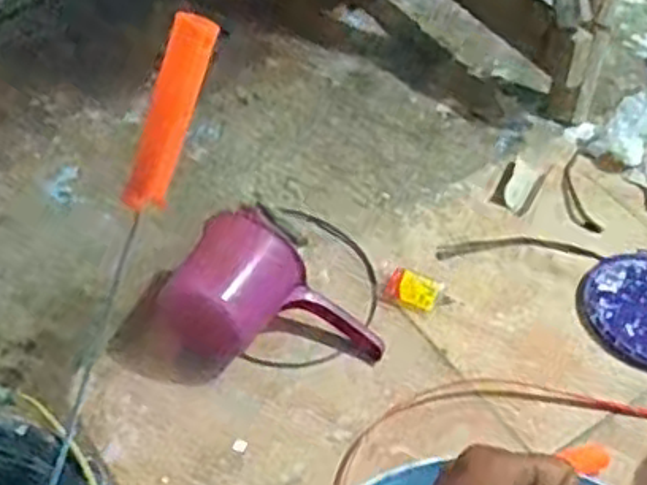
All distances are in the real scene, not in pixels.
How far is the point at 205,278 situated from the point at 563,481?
626 millimetres

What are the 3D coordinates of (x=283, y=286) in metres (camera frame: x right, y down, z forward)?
(-0.046, 0.050, 1.012)

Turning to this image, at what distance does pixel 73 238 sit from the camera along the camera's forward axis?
1.12 m

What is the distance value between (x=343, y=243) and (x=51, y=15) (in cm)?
70.7

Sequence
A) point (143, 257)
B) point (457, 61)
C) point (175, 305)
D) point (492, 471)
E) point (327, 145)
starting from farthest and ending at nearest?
point (457, 61), point (327, 145), point (143, 257), point (175, 305), point (492, 471)

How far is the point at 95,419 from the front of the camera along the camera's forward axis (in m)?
0.95

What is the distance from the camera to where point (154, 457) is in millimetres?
932

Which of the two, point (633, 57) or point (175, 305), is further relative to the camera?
point (633, 57)

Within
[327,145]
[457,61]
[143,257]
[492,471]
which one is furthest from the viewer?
[457,61]

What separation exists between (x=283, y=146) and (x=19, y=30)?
0.53m

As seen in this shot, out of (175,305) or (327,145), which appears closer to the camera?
(175,305)

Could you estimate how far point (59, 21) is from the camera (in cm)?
150.7

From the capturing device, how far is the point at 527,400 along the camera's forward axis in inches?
40.20

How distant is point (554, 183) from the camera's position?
1264mm

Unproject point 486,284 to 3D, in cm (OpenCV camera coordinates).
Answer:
(21.0, 5.4, 113.5)

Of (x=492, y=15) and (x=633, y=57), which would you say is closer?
(x=492, y=15)

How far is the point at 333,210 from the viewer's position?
3.937 feet

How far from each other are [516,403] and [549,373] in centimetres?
6.6

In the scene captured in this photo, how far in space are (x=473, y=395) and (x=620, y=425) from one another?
170mm

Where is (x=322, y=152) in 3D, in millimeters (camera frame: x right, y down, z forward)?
(-1, -129, 1281)

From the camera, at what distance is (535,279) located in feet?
3.76

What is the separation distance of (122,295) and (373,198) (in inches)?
14.55

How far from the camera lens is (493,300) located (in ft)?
3.67
